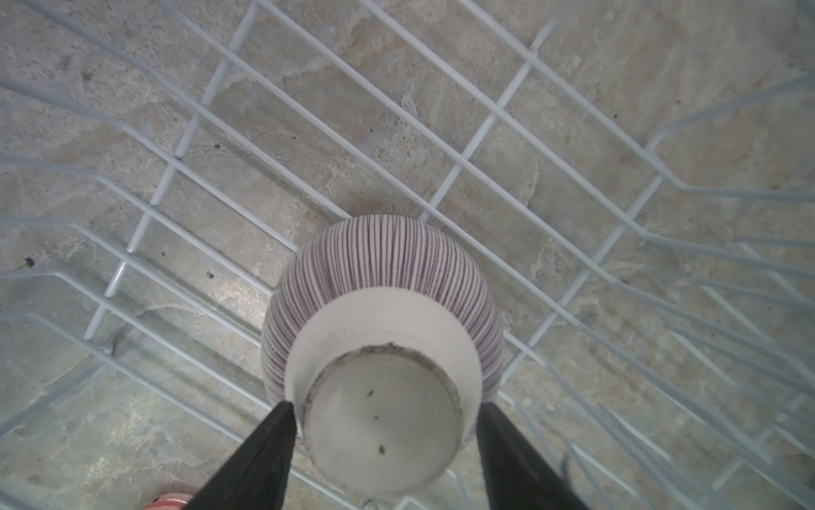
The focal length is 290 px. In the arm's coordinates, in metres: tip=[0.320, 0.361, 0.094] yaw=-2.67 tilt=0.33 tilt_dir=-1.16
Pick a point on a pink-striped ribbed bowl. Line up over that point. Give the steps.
Pink-striped ribbed bowl: pixel (380, 347)
Spot straight below the gripper: (382, 418)
Error right in the image ≈ -0.001 m
Error up in the image ≈ 0.025 m
Image right, in the arm's axes = (cos(yaw), sin(yaw)) = (cos(-2.67), sin(-2.67)) = (-0.891, -0.454)
Image up, in the arm's axes = (-sin(yaw), cos(yaw)) = (0.454, -0.891)
Move = error right × image right + error up × image up = -0.001 × (-0.891, -0.454) + 0.025 × (0.454, -0.891) = (0.012, -0.022) m
Target = tip + move = (0.320, 0.361) + (0.012, -0.022) = (0.332, 0.339) m
Length of the move = √(0.012² + (-0.022)²) = 0.025 m
Lined up to begin with (within 0.02 m)? 0.025 ≥ 0.02, so no
